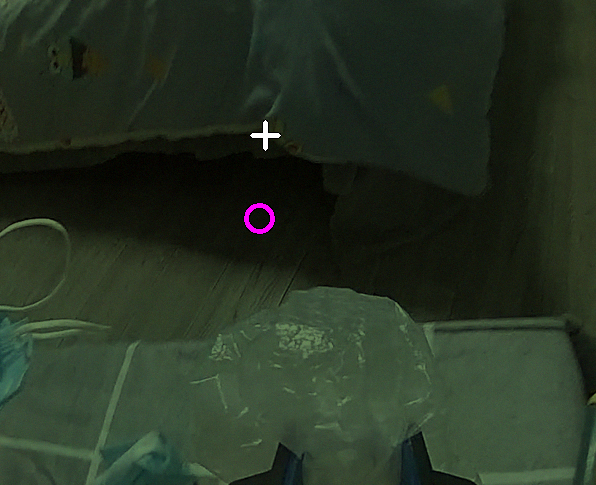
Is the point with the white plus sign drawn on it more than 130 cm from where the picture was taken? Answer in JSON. {"result": false}
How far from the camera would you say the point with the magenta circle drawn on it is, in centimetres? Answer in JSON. {"result_cm": 84.4}
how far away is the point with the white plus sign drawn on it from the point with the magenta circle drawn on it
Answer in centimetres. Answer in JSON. {"result_cm": 20.0}
